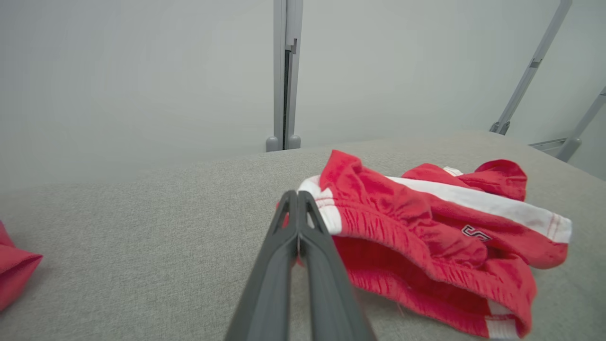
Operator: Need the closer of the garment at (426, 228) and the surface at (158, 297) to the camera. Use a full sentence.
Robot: Measured from the camera, the closer of the garment at (426, 228) and the surface at (158, 297) is the garment at (426, 228).
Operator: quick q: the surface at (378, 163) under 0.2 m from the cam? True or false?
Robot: false
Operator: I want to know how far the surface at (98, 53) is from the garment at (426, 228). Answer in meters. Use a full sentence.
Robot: The vector from the surface at (98, 53) to the garment at (426, 228) has a length of 0.661 m.
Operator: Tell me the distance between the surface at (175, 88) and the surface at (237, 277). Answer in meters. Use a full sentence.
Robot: From the surface at (175, 88) to the surface at (237, 277) it is 0.528 m.
